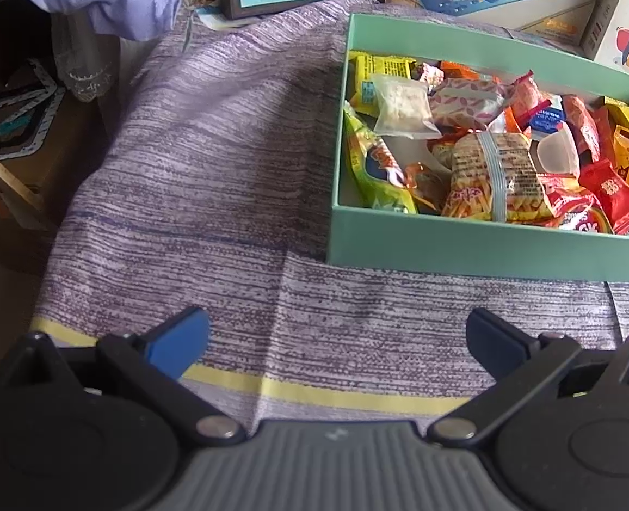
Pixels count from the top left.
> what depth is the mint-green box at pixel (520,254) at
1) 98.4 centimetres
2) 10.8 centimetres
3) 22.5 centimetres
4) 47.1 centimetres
3)
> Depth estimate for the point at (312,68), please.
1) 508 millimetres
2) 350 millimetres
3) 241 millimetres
2)
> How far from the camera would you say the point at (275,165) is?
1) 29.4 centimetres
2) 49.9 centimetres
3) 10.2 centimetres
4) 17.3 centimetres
1)
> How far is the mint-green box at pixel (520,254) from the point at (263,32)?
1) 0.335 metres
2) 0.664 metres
1)
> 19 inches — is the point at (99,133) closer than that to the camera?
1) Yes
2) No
2)
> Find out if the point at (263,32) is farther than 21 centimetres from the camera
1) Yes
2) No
1)
